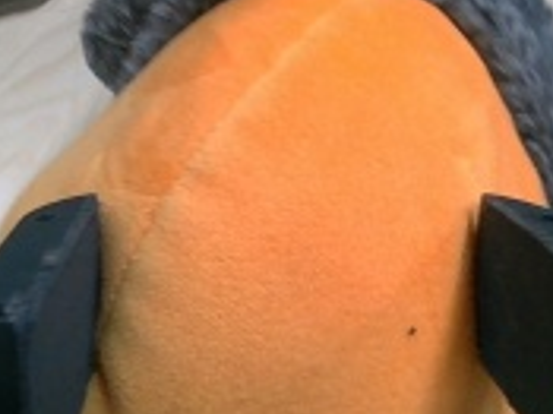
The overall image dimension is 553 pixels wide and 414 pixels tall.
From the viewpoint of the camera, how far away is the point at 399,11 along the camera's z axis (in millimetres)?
120

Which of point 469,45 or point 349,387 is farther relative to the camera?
point 469,45

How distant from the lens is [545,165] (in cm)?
16.0

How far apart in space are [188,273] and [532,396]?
4.3 cm

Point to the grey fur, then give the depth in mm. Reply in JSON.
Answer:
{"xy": [507, 11], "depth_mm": 151}

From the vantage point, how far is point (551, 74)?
16.0 centimetres

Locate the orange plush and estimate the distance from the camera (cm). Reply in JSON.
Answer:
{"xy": [301, 232], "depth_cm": 8.4}

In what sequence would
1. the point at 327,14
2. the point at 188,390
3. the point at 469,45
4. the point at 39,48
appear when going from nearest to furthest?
the point at 188,390 < the point at 327,14 < the point at 469,45 < the point at 39,48

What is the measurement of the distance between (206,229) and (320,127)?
0.068ft

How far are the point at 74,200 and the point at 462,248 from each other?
2.08 inches

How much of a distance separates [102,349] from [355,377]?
0.102ft

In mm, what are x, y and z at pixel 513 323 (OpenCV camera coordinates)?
(29, 15, 88)

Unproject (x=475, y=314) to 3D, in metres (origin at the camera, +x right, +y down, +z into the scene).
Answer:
(0.027, 0.015, 0.096)

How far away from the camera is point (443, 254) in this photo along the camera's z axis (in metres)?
0.093

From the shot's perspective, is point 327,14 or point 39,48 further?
point 39,48

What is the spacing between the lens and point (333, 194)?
8.7 cm

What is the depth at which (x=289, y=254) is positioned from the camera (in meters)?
0.083

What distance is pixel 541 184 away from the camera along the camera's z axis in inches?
6.38

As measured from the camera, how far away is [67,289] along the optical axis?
75mm
